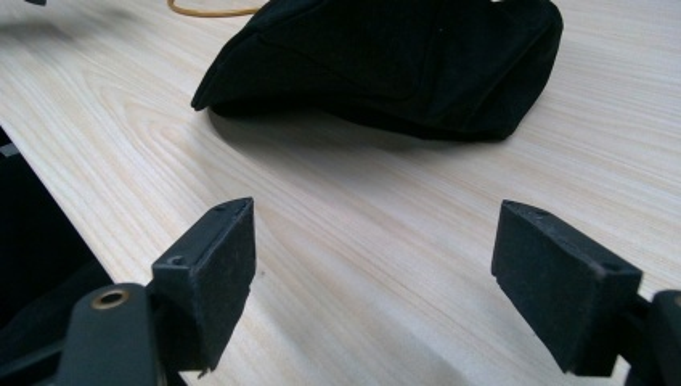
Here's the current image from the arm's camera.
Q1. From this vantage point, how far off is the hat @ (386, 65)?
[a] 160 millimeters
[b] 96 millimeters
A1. a

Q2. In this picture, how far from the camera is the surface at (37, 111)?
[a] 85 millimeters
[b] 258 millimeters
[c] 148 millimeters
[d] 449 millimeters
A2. b

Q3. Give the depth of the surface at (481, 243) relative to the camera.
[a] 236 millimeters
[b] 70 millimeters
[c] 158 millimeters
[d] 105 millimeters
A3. c

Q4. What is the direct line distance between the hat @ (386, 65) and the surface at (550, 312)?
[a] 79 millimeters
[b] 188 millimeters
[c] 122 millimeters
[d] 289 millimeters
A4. c

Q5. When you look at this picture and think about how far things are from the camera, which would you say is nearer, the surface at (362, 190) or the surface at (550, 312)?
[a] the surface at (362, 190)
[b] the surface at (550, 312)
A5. b

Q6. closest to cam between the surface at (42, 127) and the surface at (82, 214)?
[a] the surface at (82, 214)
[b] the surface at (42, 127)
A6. a

